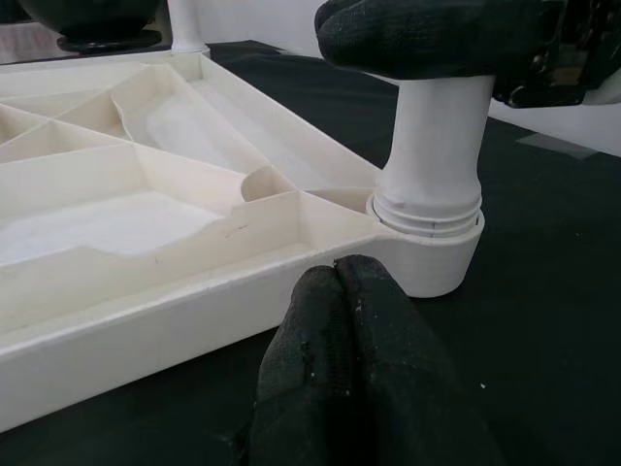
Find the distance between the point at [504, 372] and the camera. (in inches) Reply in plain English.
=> The camera sees the point at [504, 372] at a depth of 5.3 inches.
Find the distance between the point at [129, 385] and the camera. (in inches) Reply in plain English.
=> The camera sees the point at [129, 385] at a depth of 5.1 inches.
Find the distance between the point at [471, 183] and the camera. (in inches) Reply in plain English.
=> The camera sees the point at [471, 183] at a depth of 5.4 inches.
